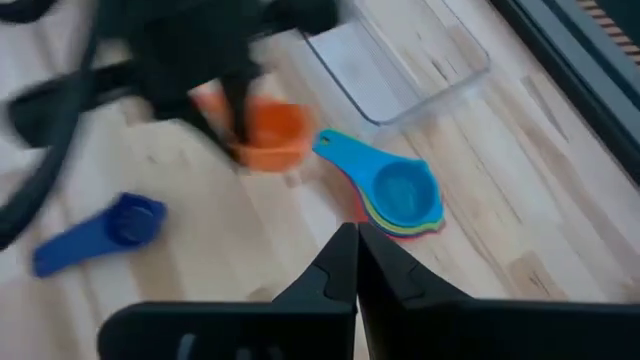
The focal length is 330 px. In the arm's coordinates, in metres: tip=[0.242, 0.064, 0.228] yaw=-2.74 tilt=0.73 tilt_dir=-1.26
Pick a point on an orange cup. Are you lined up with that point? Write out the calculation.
Orange cup: pixel (270, 135)
Spot straight below the gripper: (314, 282)
Error right in the image ~ -0.041 m
Error up in the image ~ 0.095 m
Image right, in the arm's axes = (cos(yaw), sin(yaw)) = (cos(-2.74), sin(-2.74)) = (-0.920, -0.391)
Image up, in the arm's axes = (-sin(yaw), cos(yaw)) = (0.391, -0.920)
Move = error right * image right + error up * image up = -0.041 * (-0.920, -0.391) + 0.095 * (0.391, -0.920) = (0.075, -0.071) m
Goal = tip + move = (0.242, 0.064) + (0.075, -0.071) = (0.317, -0.007) m
Length of the move = sqrt(0.075**2 + (-0.071)**2) = 0.103 m
Lined up (within 0.02 m)? 0.103 >= 0.02, so no
